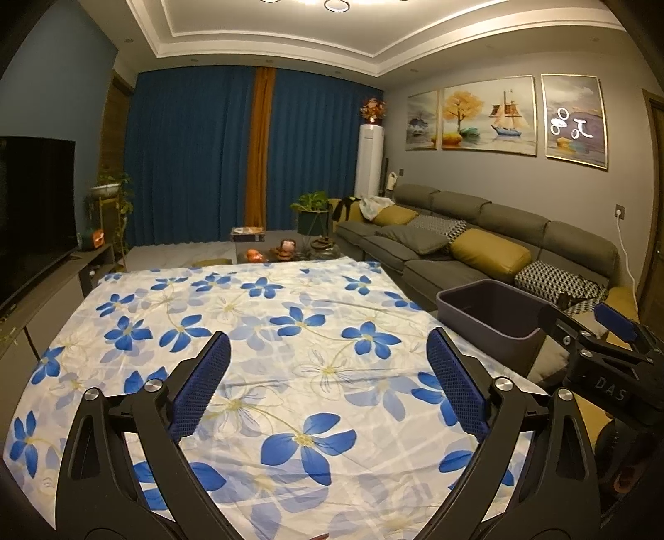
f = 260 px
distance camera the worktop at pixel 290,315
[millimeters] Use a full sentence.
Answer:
From the viewpoint of this photo, the worktop at pixel 290,315 is 461 mm away.
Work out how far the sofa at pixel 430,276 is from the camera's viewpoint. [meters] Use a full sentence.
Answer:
From where the picture was taken, the sofa at pixel 430,276 is about 1.496 m away.
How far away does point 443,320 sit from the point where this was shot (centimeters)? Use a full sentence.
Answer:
Along the camera's viewing axis, point 443,320 is 46.1 cm out.
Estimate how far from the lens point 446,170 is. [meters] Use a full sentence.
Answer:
Point 446,170 lies at roughly 2.401 m from the camera.
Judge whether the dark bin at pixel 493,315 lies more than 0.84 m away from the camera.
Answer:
No.
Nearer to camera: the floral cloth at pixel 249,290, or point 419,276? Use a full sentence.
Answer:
Between the floral cloth at pixel 249,290 and point 419,276, the one that comes first in depth is the floral cloth at pixel 249,290.
